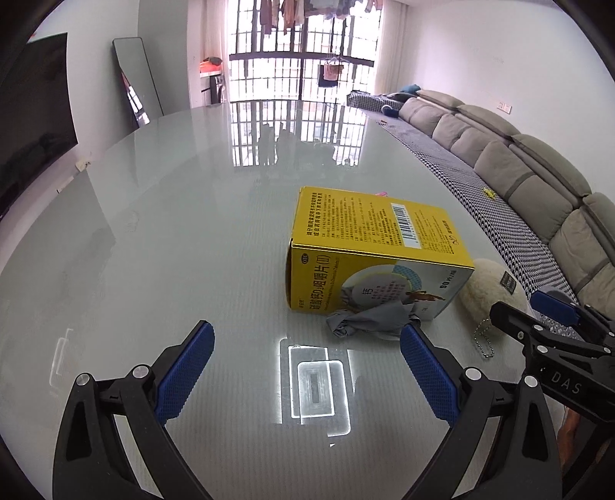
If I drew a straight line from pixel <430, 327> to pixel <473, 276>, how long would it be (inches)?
2.3 in
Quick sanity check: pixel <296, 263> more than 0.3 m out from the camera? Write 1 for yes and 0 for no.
0
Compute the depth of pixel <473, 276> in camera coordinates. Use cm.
16.4 cm
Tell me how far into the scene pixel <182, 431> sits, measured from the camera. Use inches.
3.9 in
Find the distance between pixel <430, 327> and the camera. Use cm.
16.3 cm
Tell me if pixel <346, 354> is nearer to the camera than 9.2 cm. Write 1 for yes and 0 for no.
0
